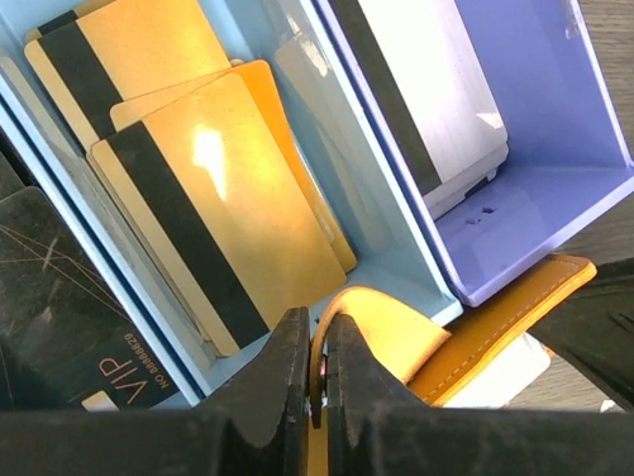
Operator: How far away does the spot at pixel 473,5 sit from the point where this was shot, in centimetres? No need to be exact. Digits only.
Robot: 19
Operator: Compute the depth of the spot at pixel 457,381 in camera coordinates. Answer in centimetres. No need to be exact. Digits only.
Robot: 14
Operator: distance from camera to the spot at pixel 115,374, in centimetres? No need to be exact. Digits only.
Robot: 18
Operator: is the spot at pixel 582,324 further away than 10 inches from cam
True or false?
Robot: false
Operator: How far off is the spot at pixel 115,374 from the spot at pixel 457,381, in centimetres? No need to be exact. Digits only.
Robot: 11
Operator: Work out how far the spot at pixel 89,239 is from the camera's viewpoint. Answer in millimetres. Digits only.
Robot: 128
